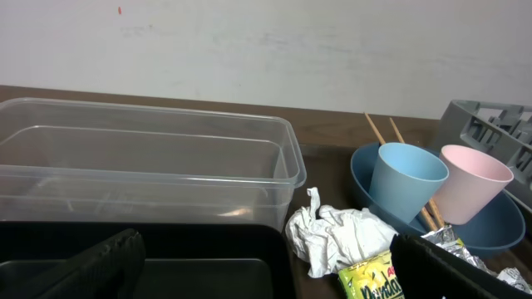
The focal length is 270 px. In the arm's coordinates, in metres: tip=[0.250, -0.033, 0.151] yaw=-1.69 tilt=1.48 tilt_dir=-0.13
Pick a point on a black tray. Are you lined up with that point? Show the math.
Black tray: at (211, 261)
Where the gripper would land if it went straight down: below the picture
Offset right in the picture ≈ -0.035 m
Offset up in the picture ≈ 0.106 m
Picture right, in the arm's axes = (cos(yaw), sin(yaw)) = (cos(-1.69), sin(-1.69)) = (-0.119, -0.993)
Picture up, in the arm's axes = (-sin(yaw), cos(yaw)) = (0.993, -0.119)
Move = offset right × picture right + offset up × picture up = -0.035 × (-0.119, -0.993) + 0.106 × (0.993, -0.119) = (0.109, 0.022) m
Target = tip + move = (0.250, -0.033) + (0.109, 0.022) = (0.359, -0.011) m
Distance to move = √(0.109² + 0.022²) = 0.111 m
Lined up (within 0.02 m)? 0.111 ≥ 0.02, so no
